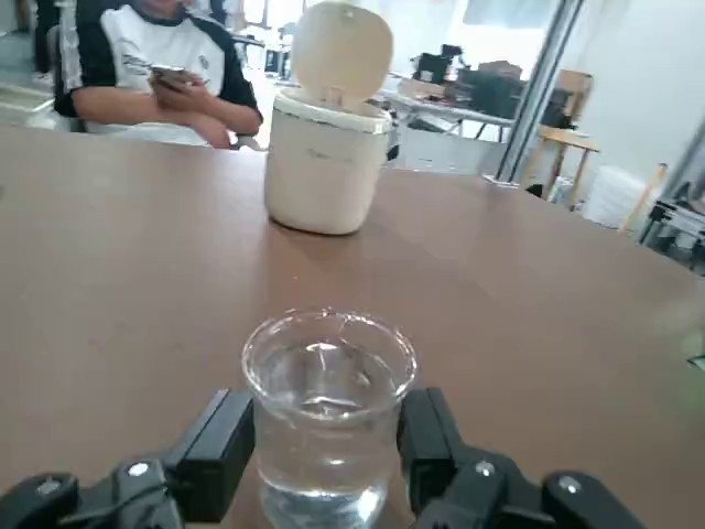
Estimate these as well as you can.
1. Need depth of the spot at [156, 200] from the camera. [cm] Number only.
47.9
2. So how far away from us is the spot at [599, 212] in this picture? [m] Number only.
3.810
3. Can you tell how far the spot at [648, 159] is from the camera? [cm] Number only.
355.5
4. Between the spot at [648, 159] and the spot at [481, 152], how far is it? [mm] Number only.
1773
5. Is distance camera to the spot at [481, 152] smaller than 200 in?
yes
